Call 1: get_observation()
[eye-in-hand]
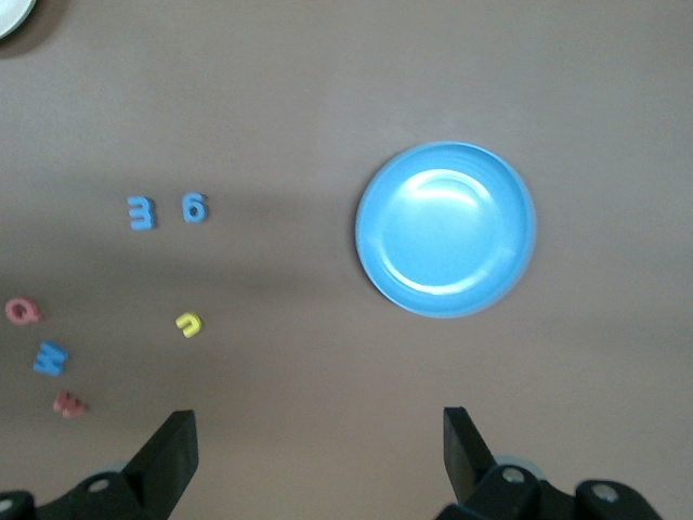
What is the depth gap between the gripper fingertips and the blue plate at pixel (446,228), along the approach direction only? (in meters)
Around 0.32 m
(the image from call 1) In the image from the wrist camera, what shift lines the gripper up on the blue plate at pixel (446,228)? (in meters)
Right by 0.13 m, up by 0.06 m
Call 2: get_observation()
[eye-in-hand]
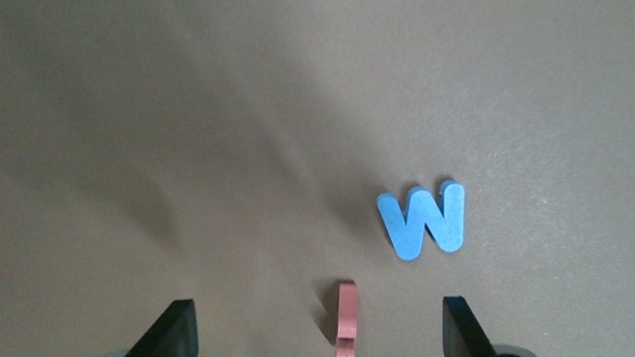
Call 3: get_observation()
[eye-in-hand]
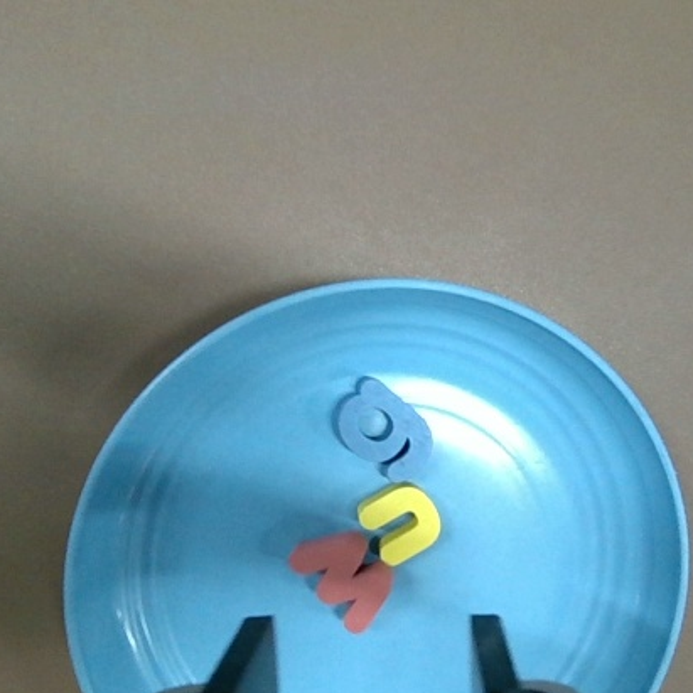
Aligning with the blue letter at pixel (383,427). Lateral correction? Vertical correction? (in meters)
Right by 0.00 m, up by 0.05 m
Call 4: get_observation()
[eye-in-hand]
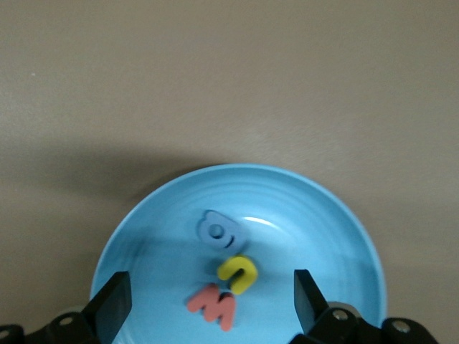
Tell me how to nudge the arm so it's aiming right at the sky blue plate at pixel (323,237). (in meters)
Right by 0.08 m, up by 0.01 m
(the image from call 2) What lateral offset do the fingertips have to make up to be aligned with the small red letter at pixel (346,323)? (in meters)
Right by 0.01 m
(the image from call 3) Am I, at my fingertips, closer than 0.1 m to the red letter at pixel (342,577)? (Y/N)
Y
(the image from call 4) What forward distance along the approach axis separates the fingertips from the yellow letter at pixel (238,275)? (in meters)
Around 0.03 m
